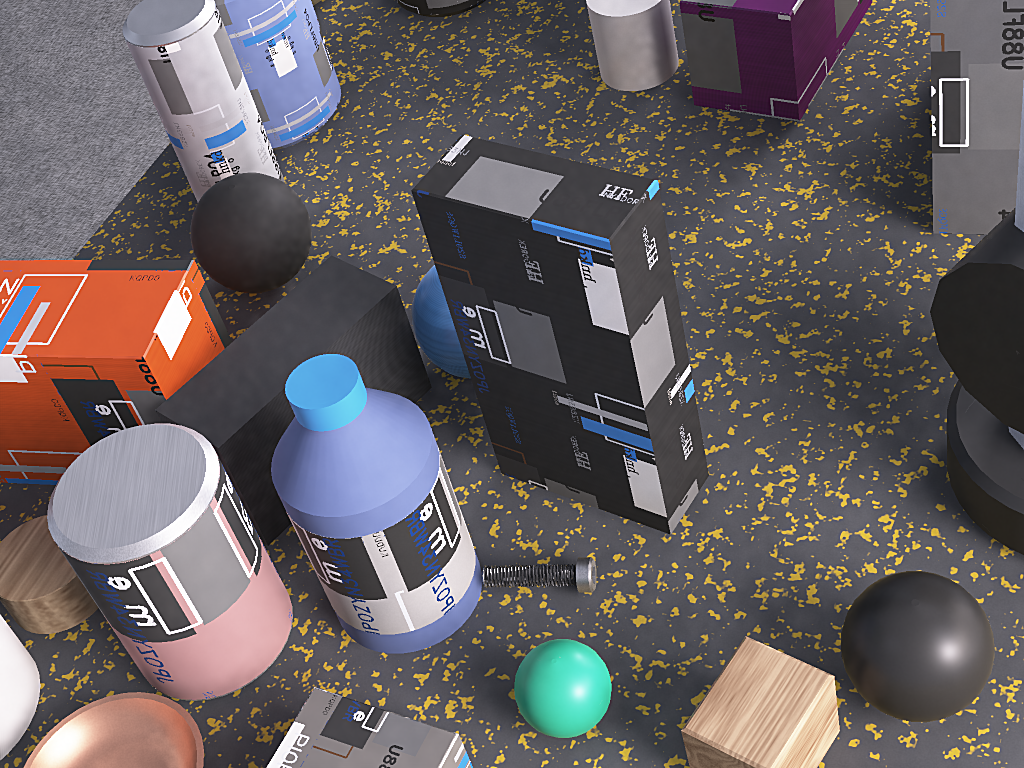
the cylinder at (40, 581) camera depth:
73.1cm
spatial distance the cylinder at (40, 581) to the ball at (562, 688):
26.5cm
the point at (87, 109) depth value:
261.6cm
nearer to lens (the ball at (562, 688) / the point at (826, 104)):
the ball at (562, 688)
the point at (2, 257) distance from viewpoint:
237.8cm
